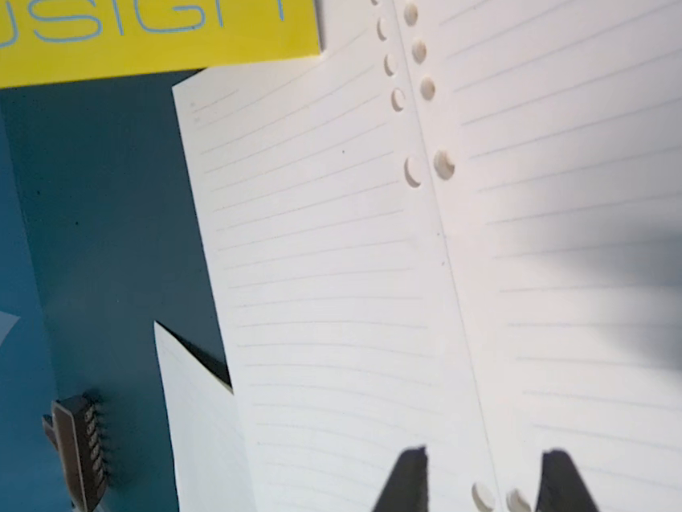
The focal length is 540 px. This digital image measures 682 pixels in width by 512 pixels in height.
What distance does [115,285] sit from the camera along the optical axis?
440 mm

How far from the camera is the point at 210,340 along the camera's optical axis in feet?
1.03

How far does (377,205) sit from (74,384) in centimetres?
55.7

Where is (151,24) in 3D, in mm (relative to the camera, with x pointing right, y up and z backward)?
(-54, 65, -173)

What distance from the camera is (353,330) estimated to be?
0.648 ft

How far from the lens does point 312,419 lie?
0.24 m

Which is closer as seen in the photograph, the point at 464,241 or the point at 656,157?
the point at 656,157

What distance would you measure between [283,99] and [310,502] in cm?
15.8

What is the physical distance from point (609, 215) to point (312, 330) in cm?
13.6

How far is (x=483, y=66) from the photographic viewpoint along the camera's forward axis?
12.4 cm

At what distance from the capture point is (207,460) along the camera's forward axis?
34.9 cm

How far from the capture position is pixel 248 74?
21.8 centimetres

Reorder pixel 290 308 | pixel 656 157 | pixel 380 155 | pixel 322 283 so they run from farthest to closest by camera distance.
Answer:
1. pixel 290 308
2. pixel 322 283
3. pixel 380 155
4. pixel 656 157

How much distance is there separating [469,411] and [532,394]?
2.5 cm

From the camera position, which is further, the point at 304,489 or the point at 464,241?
the point at 304,489

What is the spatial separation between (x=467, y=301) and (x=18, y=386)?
704 mm

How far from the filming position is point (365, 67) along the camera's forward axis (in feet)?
0.53

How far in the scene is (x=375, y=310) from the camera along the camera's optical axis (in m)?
0.18

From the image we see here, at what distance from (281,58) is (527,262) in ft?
0.33

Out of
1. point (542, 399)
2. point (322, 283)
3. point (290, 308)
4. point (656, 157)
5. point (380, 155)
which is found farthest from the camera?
point (290, 308)

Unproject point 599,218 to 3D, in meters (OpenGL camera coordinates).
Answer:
(0.056, 0.007, -0.108)

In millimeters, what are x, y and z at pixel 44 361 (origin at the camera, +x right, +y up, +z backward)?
(-323, -105, -733)

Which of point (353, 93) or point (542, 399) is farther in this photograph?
point (353, 93)
